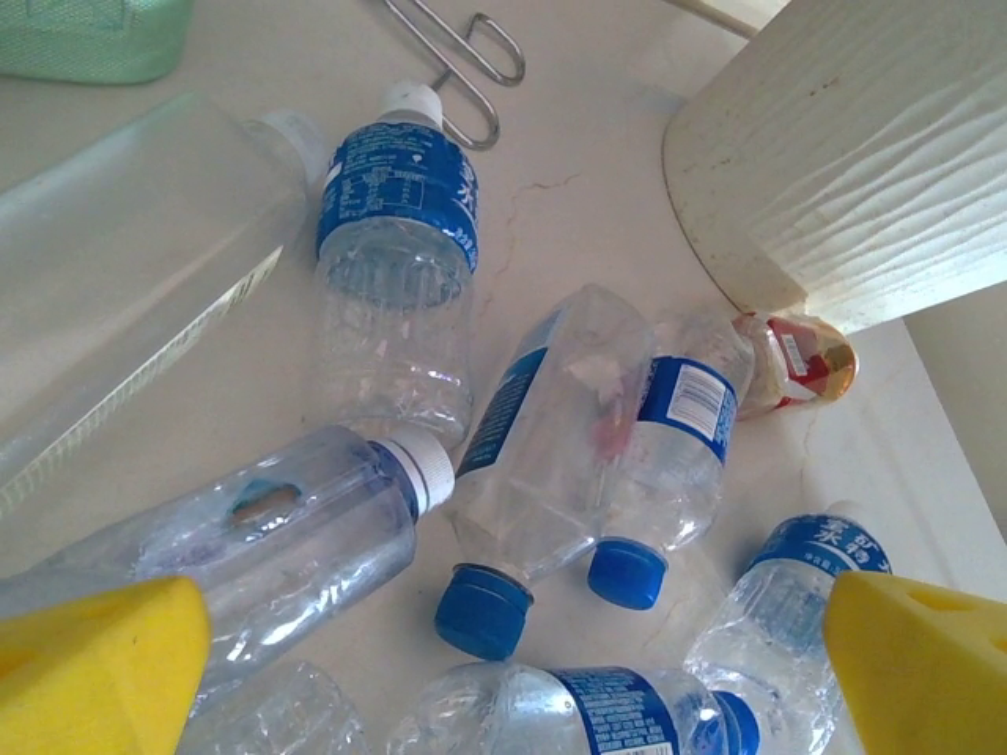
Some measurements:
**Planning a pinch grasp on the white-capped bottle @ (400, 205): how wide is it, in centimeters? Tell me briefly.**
The white-capped bottle @ (400, 205) has a width of 5.9 centimeters.

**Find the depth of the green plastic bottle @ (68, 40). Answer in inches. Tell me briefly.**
The distance from the camera to the green plastic bottle @ (68, 40) is 8.3 inches.

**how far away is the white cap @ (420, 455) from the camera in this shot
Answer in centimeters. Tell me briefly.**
Looking through the camera, the white cap @ (420, 455) is about 21.2 centimeters away.

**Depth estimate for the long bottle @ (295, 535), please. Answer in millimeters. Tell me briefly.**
The range from the camera to the long bottle @ (295, 535) is 175 millimeters.

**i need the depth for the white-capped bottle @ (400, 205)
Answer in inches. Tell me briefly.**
The white-capped bottle @ (400, 205) is at a depth of 8.8 inches.

